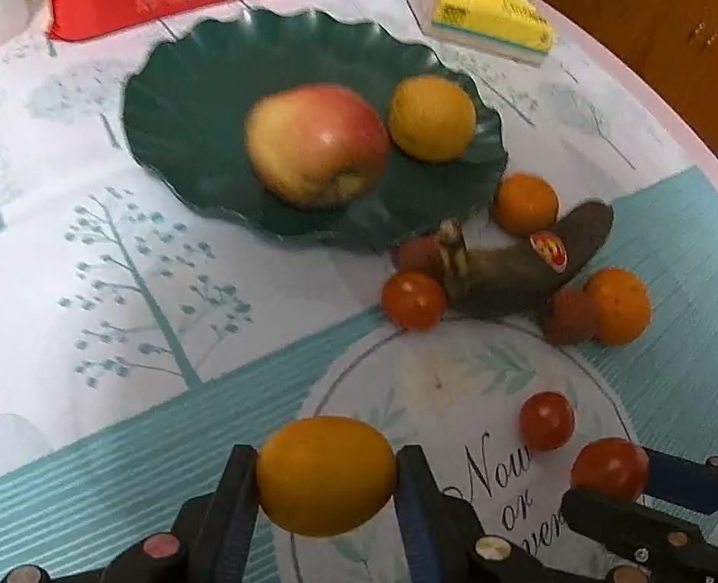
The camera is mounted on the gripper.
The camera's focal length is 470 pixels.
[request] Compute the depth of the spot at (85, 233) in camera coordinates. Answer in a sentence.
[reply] The z-distance from the camera to the spot at (85, 233) is 0.209m.
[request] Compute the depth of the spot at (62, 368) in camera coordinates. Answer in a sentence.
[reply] The z-distance from the camera to the spot at (62, 368) is 0.171m.
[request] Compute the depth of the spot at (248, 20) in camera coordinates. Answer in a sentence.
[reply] The z-distance from the camera to the spot at (248, 20) is 0.309m.
